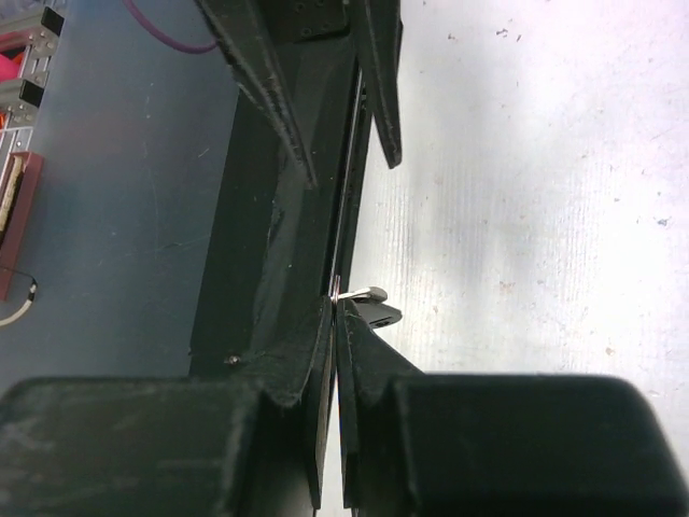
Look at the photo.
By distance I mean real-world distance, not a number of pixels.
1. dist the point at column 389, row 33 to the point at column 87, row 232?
The 3D distance between the point at column 389, row 33 and the point at column 87, row 232 comes to 487 millimeters.
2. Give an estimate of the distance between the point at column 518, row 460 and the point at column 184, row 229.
The vector from the point at column 518, row 460 to the point at column 184, row 229 has a length of 459 millimeters.
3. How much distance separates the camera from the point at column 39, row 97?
The distance from the camera to the point at column 39, row 97 is 619 millimeters.
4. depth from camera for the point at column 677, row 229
The distance from the camera to the point at column 677, row 229 is 277 millimeters.
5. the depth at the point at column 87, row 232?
The camera is separated from the point at column 87, row 232 by 512 millimeters.
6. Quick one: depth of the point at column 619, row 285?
The range from the camera to the point at column 619, row 285 is 283 millimeters.
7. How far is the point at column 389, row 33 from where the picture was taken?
From the look of it, the point at column 389, row 33 is 156 millimeters from the camera.
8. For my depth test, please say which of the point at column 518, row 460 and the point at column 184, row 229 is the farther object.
Checking the point at column 518, row 460 against the point at column 184, row 229, the farther from the camera turns out to be the point at column 184, row 229.
